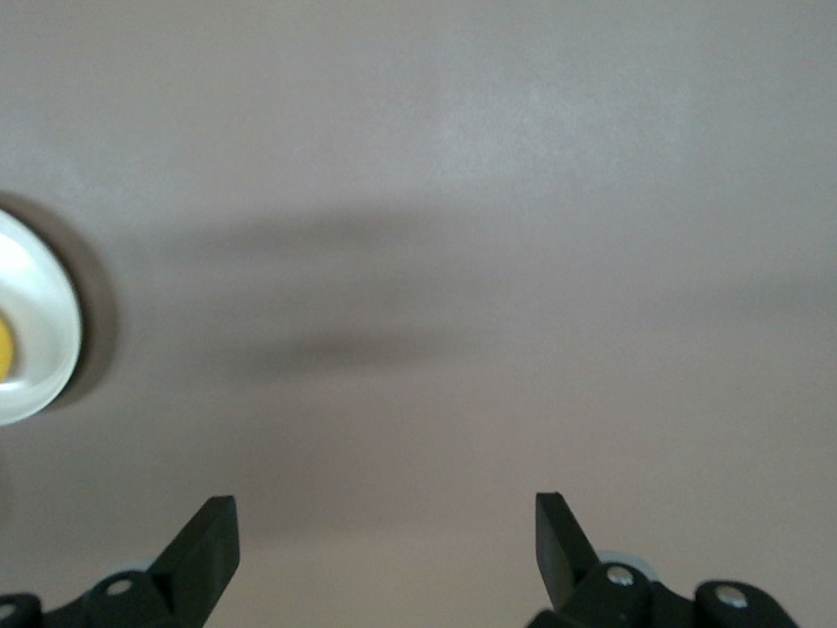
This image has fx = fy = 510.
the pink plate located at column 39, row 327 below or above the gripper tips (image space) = above
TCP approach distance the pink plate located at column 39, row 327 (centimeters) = 27.5
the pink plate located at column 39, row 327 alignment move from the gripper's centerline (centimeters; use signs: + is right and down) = -31.6, -1.8
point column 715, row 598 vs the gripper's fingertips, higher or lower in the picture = lower
